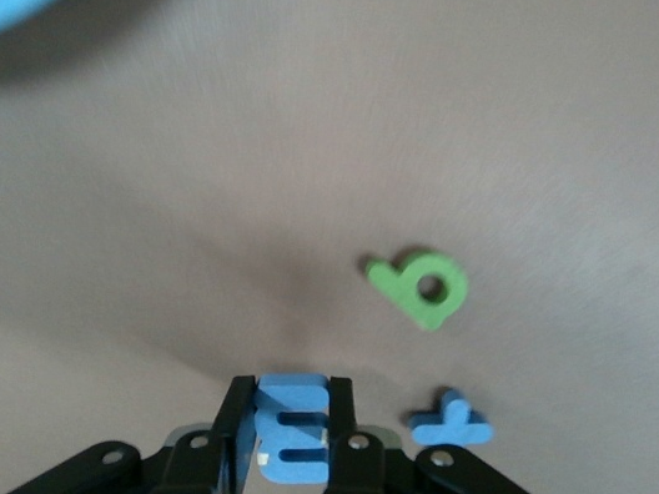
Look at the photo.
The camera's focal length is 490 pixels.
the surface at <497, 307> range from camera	17.8 cm
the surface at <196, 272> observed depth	17.3 cm
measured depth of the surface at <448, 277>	16.8 cm
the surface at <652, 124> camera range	16.3 cm
